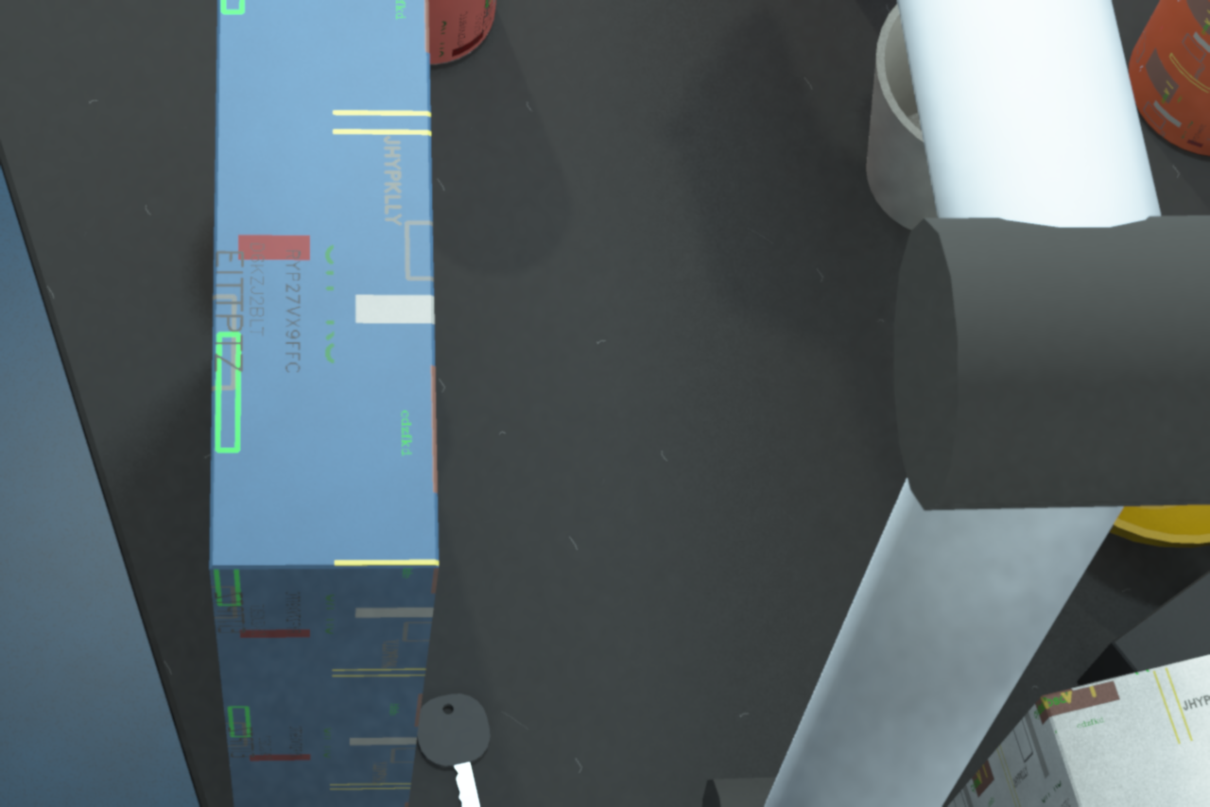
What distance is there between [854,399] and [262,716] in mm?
335

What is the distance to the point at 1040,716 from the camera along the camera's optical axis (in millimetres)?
866

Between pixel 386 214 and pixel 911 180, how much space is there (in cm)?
37.0

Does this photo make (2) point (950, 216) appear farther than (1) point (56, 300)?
No

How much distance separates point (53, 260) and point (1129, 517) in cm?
41.4

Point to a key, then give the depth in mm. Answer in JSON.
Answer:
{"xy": [455, 738], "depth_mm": 996}

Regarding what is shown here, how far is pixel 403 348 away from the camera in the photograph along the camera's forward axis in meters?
0.710

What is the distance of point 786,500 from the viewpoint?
1.046 metres

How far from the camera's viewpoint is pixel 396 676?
774 millimetres

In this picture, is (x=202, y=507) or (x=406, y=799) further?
(x=202, y=507)

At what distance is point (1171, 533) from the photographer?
1038mm

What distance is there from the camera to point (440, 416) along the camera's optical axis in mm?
1046

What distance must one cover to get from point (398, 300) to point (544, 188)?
1.233ft

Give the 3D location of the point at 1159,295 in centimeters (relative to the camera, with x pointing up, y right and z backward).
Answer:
(1.9, 9.8, -49.7)

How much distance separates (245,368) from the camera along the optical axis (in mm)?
704

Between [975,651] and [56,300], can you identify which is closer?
[975,651]

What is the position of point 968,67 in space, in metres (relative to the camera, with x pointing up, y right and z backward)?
(0.064, 0.069, -0.532)

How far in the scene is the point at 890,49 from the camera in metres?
1.044
